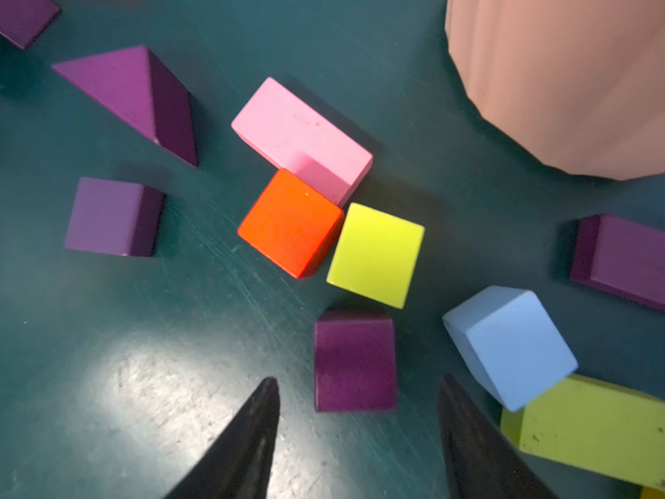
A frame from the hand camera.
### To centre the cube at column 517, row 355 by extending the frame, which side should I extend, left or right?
right

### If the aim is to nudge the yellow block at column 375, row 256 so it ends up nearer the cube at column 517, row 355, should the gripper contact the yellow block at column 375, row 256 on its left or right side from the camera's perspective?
left

